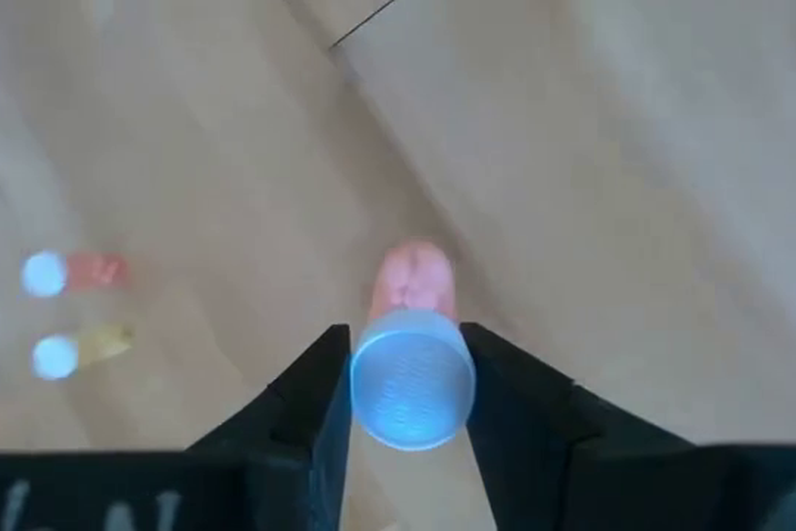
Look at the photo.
For this image, determine the depth of the pink bottle @ (58, 272). 11.5 inches.
The pink bottle @ (58, 272) length? 2.6 inches.
